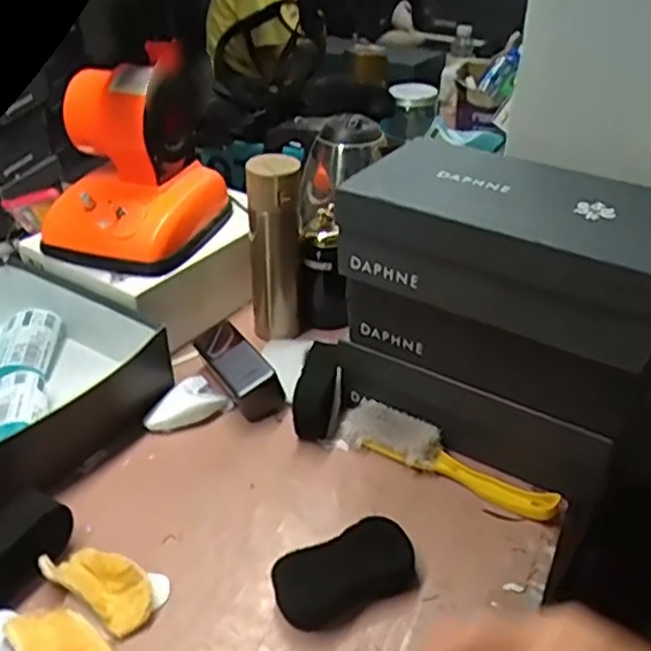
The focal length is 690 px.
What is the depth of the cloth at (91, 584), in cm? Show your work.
Edge pixels: (43, 555), (132, 632)
Real size ~ 10.3 cm
Size in pixels = sqrt((132 - 43)**2 + (632 - 555)**2) = 118 px
Depth = focal length * real size / size in pixels = 690 * 10.3 / 118 = 60.2 cm
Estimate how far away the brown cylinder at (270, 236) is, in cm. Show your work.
Edge pixels: (272, 154), (272, 340)
Real size ~ 23.3 cm
Size in pixels = 340 - 154 = 186 px
Depth = focal length * real size / size in pixels = 690 * 23.3 / 186 = 86.4 cm
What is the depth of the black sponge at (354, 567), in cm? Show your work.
Edge pixels: (276, 604), (412, 543)
Real size ~ 13.0 cm
Size in pixels = sqrt((412 - 276)**2 + (604 - 543)**2) = 149 px
Depth = focal length * real size / size in pixels = 690 * 13.0 / 149 = 60.2 cm
